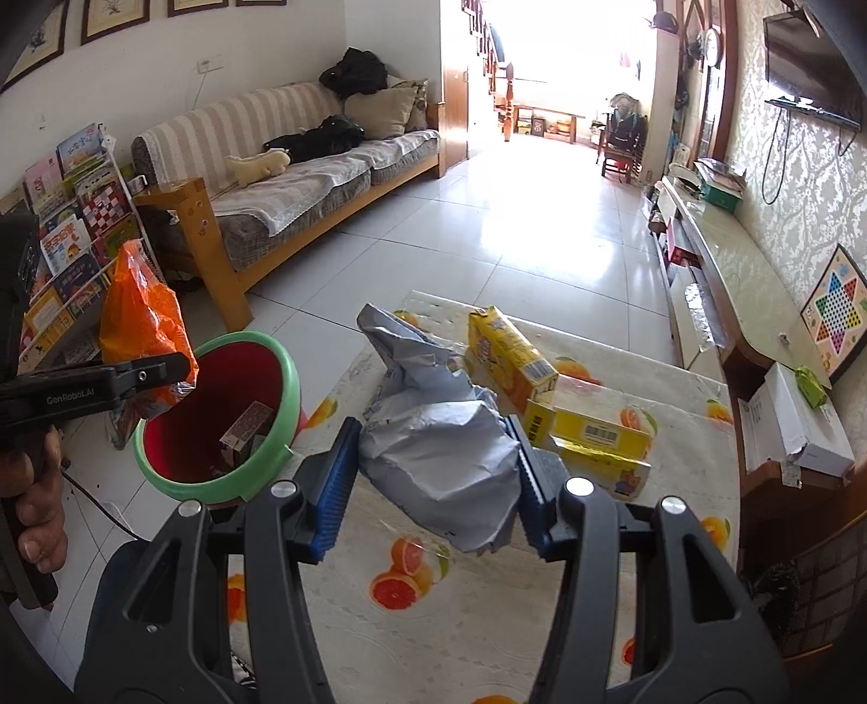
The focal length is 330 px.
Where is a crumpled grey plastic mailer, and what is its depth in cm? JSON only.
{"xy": [439, 450], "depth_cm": 9.6}
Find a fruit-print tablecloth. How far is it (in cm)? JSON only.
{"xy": [434, 623], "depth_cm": 20.5}
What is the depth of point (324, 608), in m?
0.209
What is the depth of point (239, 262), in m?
1.007
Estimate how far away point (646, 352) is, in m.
1.021
